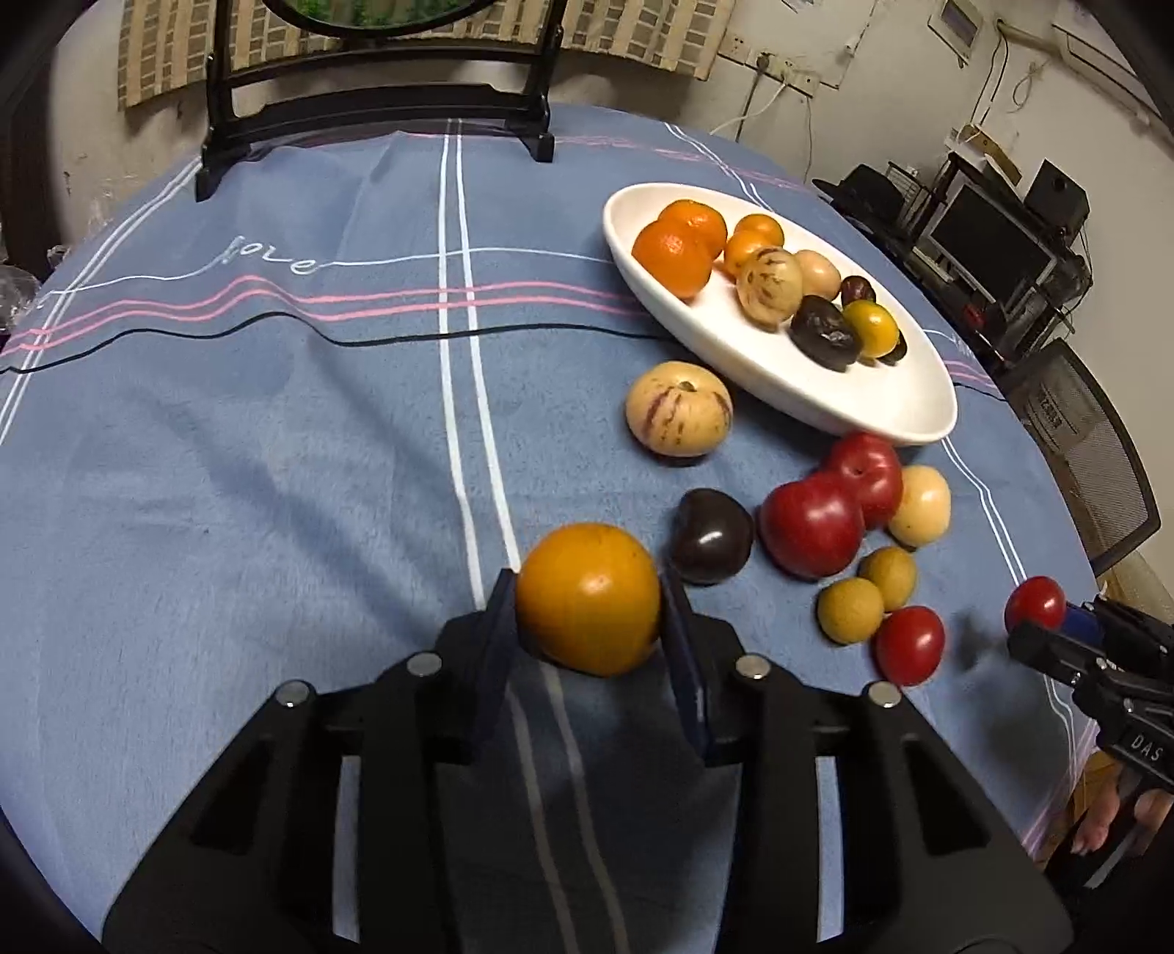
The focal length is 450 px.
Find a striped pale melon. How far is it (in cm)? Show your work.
Pixel: (679, 413)
Edge pixels: (624, 409), (732, 409)
Apparent size = 732 − 624 = 108 px
Actual size ≈ 4.0 cm
Depth = focal length × actual size ÷ apparent size = 450 × 4.0 ÷ 108 = 16.7 cm
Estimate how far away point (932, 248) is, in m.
1.068
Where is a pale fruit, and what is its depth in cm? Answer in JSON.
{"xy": [921, 507], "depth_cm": 15.8}
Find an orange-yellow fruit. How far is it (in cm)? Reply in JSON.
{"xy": [588, 599], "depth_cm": 9.7}
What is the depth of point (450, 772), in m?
0.094
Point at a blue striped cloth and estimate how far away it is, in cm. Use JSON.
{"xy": [257, 456], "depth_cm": 12.4}
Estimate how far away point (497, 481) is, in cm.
15.2
